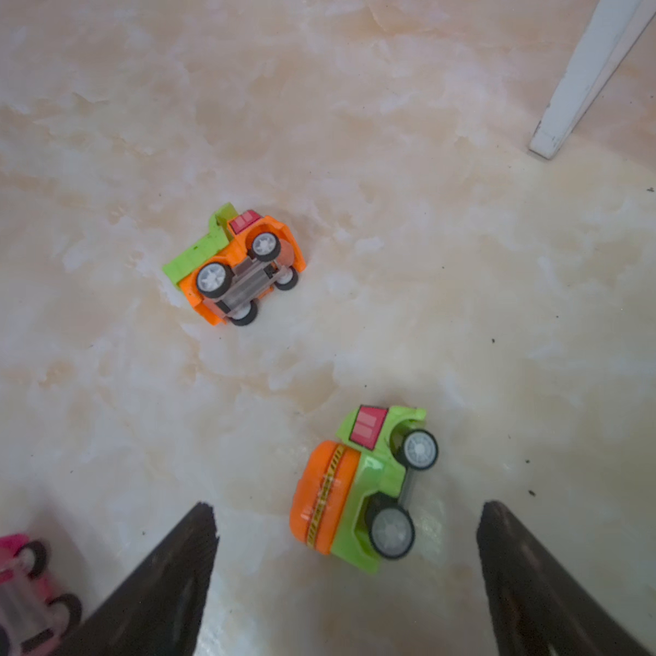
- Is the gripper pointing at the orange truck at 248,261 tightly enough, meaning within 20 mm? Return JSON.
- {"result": false}
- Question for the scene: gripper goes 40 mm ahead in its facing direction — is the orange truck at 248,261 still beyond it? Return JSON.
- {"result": true}
